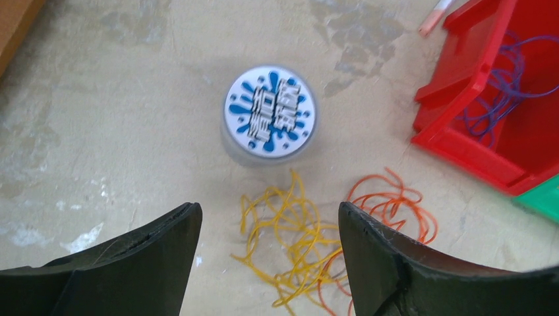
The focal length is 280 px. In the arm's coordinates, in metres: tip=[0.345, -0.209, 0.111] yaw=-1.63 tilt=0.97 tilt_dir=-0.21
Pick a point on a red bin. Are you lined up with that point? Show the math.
Red bin: pixel (515, 164)
Where the gripper would land if it went straight down: (249, 203)
Gap right in the picture ~ 0.251 m
Gap up in the picture ~ 0.037 m
Picture right, in the arm's axes = (cos(yaw), sin(yaw)) = (cos(-1.63), sin(-1.63)) = (-0.059, -0.998)
Picture up, in the arm's axes = (-sin(yaw), cos(yaw)) = (0.998, -0.059)
Move = gap right * picture right + gap up * picture up = 0.251 * (-0.059, -0.998) + 0.037 * (0.998, -0.059) = (0.022, -0.253) m
Target = tip + move = (0.345, -0.209) + (0.022, -0.253) = (0.367, -0.462) m
Length of the move = sqrt(0.022**2 + (-0.253)**2) = 0.254 m
Lined up (within 0.02 m)? 0.254 >= 0.02, so no
